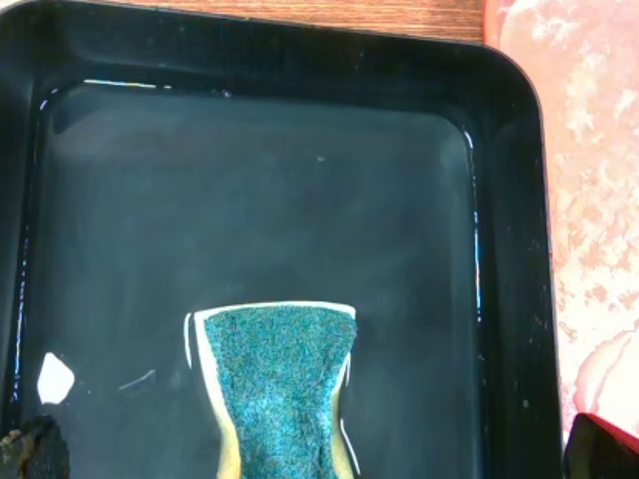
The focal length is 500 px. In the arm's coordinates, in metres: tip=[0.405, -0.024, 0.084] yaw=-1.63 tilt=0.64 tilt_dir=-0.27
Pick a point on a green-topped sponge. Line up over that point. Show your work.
Green-topped sponge: at (284, 427)
Where the gripper would land: (282, 406)
Offset right in the picture ≈ 0.001 m
Offset up in the picture ≈ -0.007 m
Picture right, in the arm's axes = (cos(yaw), sin(yaw)) = (cos(-1.63), sin(-1.63)) = (-0.059, -0.998)
Picture up, in the arm's axes = (-sin(yaw), cos(yaw)) = (0.998, -0.059)
Move = offset right × picture right + offset up × picture up = 0.001 × (-0.059, -0.998) + (-0.007) × (0.998, -0.059) = (-0.007, -0.001) m
New position = tip + move = (0.405, -0.024) + (-0.007, -0.001) = (0.398, -0.025) m
Distance to move = √((-0.007)² + (-0.001)²) = 0.007 m
Lined up to begin with (within 0.02 m)? 0.007 < 0.02, so yes
